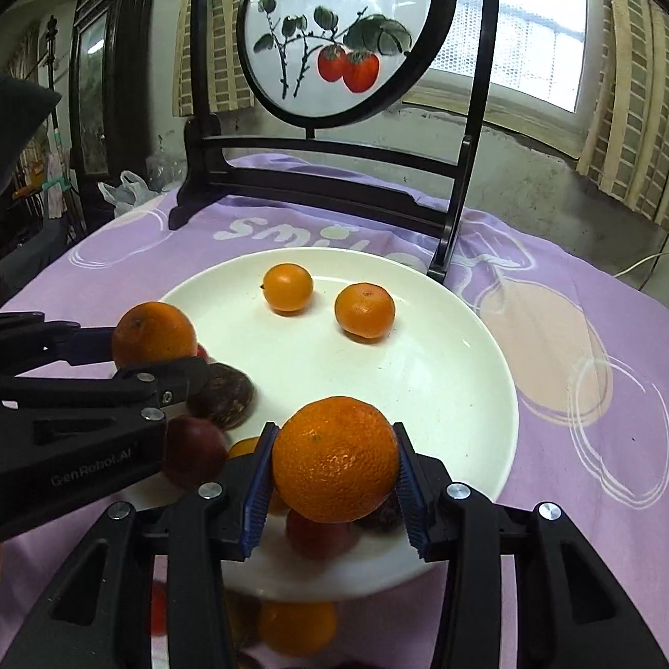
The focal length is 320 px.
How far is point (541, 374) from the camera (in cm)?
21.7
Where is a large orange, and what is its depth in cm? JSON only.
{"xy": [334, 451], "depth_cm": 8.7}
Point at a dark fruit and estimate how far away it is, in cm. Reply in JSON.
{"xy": [194, 444], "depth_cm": 13.3}
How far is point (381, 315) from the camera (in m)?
0.215
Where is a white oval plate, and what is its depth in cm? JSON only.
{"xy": [440, 377], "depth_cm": 21.1}
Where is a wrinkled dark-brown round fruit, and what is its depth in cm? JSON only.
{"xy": [226, 398], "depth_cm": 16.9}
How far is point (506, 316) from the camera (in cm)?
25.9
